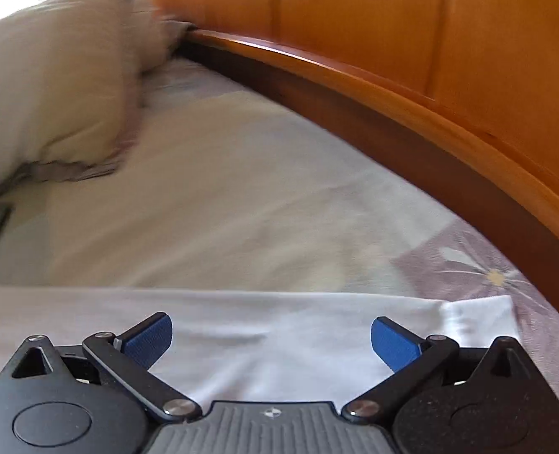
(1) need distance the surface at 239,55 to the surface at 20,257
I need it in inches. Answer in JSON.
Solution: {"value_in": 17.4}
(2) Does the surface at 20,257 fall at a range of less than 20in from the camera? Answer in JSON.
Solution: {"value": true}
(3) In this image, which is closer: the surface at 310,95 or the surface at 503,98? Answer in JSON.
Solution: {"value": "surface at 503,98"}
(4) Depth estimate for the surface at 239,55, please. I need it in inches. Answer in JSON.
Solution: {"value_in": 18.5}
(5) What's the 3D distance the surface at 310,95 to the surface at 70,352? I need it in inches. Answer in JSON.
Solution: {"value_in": 14.8}
(6) Going by depth from the camera, is the surface at 351,244 the nearer one relative to the surface at 70,352? Answer in JSON.
Solution: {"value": false}
(7) What distance is the surface at 258,55 from the camera at? I need it in inches. Answer in JSON.
Solution: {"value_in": 15.5}
